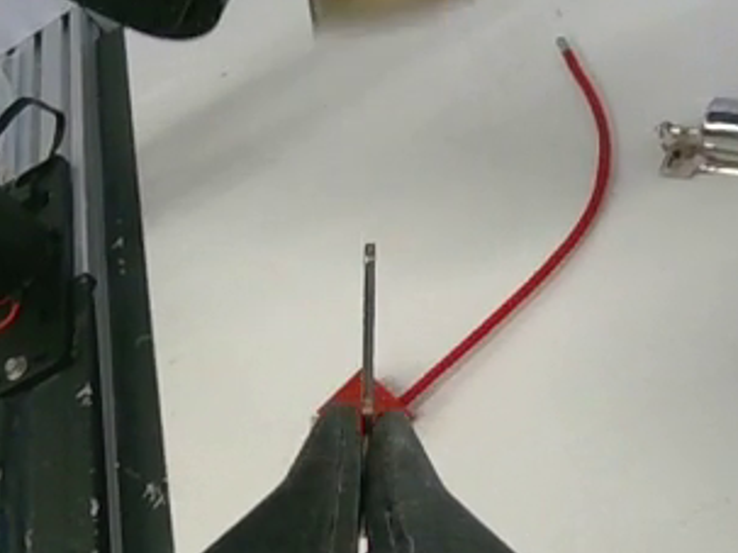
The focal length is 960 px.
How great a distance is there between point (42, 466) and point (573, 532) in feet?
0.995

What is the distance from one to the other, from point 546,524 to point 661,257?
0.436 feet

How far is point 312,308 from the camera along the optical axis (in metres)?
0.503

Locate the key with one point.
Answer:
(369, 327)

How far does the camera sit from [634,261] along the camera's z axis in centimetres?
43.2

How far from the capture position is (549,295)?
44.1 cm

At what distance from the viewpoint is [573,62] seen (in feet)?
1.706

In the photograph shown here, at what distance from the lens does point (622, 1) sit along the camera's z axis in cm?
53.5

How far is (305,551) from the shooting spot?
0.087m

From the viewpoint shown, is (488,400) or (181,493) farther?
(181,493)

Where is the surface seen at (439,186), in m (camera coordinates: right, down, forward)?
(0.038, -0.048, 0.514)

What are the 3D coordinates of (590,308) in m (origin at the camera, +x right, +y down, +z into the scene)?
(0.099, 0.014, 0.427)

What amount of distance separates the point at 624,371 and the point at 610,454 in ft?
0.126

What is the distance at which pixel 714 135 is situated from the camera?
16.96 inches

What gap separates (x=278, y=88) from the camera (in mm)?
631

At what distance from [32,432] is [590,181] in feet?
1.112

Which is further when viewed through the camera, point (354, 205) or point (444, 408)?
point (354, 205)

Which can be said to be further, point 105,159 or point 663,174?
point 105,159
